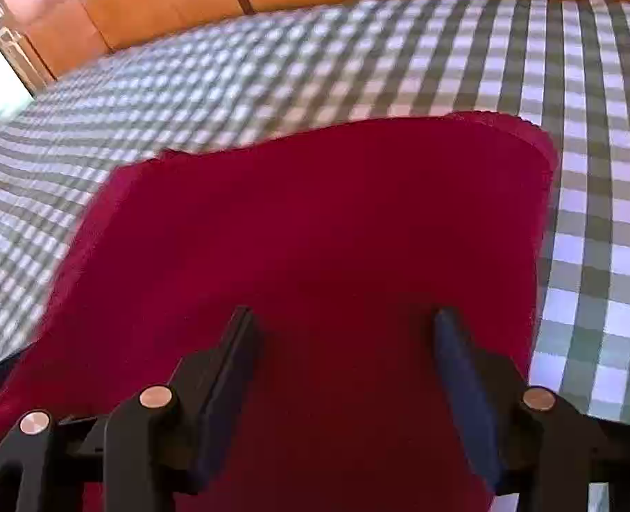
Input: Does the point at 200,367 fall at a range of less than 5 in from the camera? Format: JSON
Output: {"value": true}
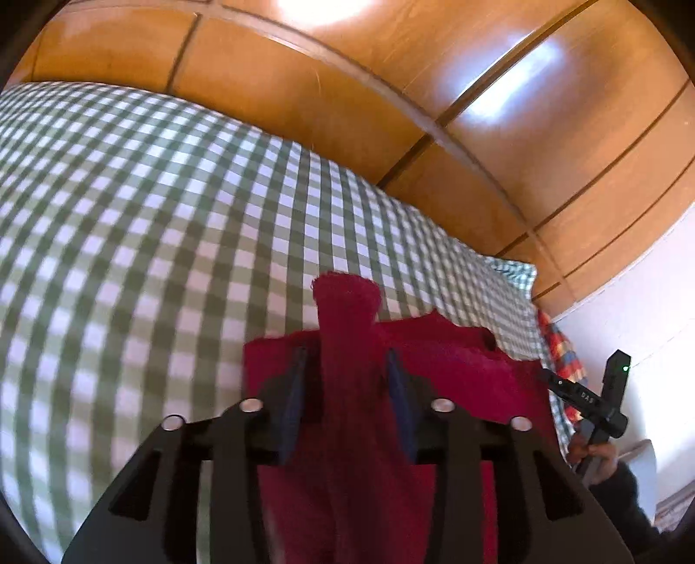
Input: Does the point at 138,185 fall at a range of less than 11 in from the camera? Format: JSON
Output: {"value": true}
